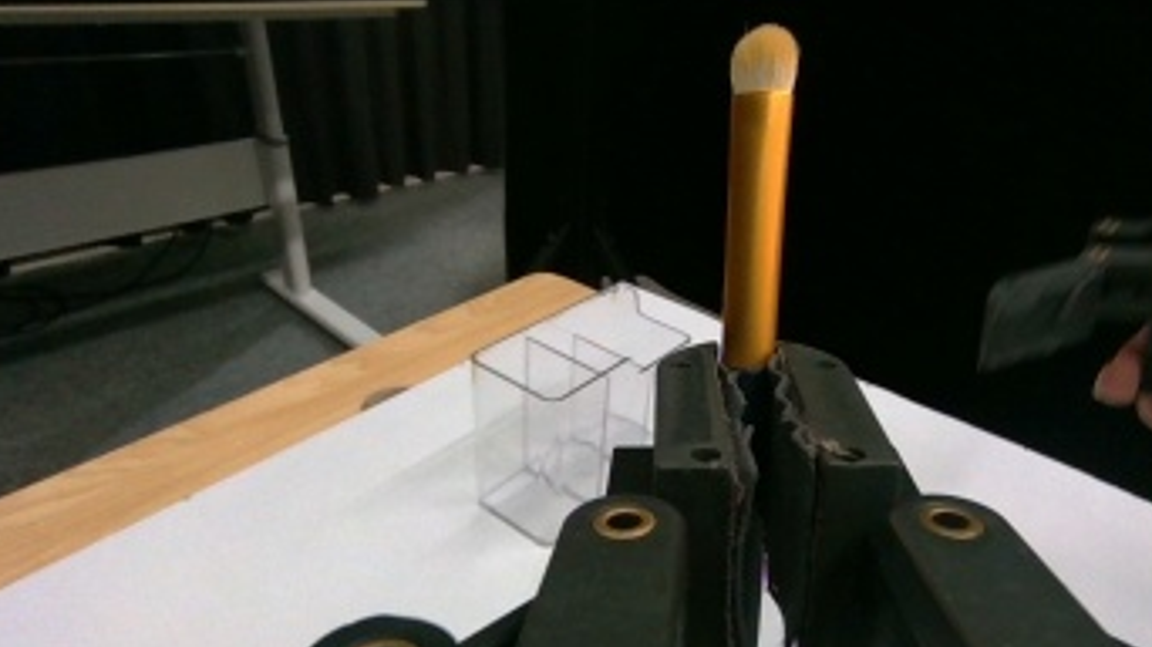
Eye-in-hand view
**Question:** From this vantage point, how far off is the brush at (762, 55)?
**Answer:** The camera is 8.4 centimetres from the brush at (762, 55).

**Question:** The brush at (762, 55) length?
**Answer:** It's 4.0 centimetres long.

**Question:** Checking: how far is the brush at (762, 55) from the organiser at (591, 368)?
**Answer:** Looks like 31.4 centimetres.

